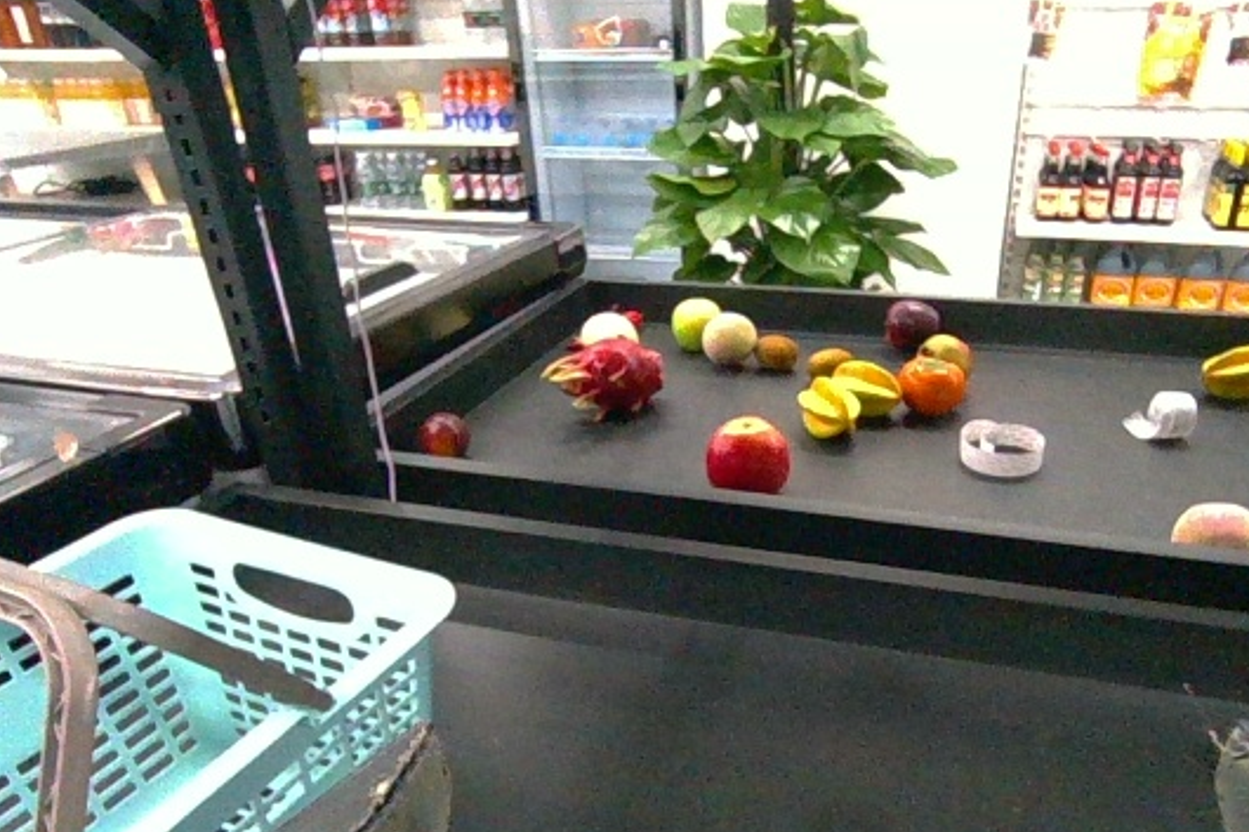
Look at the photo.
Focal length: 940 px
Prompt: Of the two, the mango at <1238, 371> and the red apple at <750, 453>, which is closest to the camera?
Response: red apple

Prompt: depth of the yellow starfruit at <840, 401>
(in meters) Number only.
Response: 1.169

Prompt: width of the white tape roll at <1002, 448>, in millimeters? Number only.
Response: 94

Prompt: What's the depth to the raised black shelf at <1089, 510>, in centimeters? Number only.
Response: 101.1

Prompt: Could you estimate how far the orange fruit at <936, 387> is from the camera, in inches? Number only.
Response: 47.3

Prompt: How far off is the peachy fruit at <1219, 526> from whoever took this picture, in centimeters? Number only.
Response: 88.4

